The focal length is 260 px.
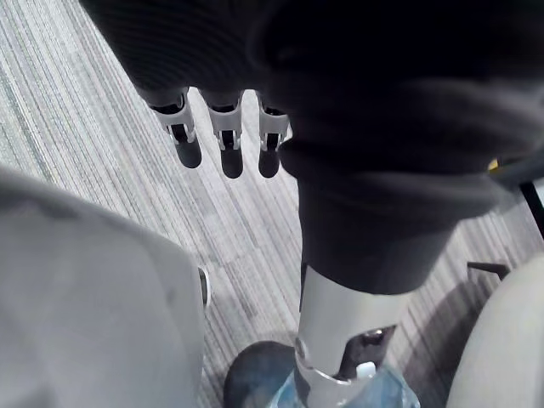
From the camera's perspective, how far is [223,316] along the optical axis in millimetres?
485

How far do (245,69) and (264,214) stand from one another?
0.512 m

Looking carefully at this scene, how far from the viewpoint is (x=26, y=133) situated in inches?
16.05

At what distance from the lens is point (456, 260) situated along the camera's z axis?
857 millimetres

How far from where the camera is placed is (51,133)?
16.65 inches

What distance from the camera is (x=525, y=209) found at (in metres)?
1.209

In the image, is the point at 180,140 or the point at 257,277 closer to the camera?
the point at 180,140

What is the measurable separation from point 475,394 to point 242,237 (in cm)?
52.0

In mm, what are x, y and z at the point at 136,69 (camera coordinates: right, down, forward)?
(-39, -39, 71)

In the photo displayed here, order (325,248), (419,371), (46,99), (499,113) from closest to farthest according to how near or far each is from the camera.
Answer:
(499,113)
(325,248)
(46,99)
(419,371)

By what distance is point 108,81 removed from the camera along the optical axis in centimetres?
48.1

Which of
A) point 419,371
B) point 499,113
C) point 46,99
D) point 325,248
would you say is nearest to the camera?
point 499,113

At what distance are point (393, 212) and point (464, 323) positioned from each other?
3.278 feet

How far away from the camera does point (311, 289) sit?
8.8 cm

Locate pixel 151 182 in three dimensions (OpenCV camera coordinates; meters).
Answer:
(-0.235, -0.055, 0.478)

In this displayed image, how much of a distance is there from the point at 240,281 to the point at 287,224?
0.547 feet

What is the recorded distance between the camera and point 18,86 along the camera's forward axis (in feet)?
1.362

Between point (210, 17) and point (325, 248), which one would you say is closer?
point (210, 17)

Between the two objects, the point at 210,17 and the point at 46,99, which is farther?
the point at 46,99

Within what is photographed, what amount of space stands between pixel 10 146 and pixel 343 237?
55.1cm

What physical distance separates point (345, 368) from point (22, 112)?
0.581 metres

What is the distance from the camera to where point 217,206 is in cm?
52.5

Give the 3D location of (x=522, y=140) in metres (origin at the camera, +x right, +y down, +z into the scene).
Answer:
(0.050, -0.015, 0.053)
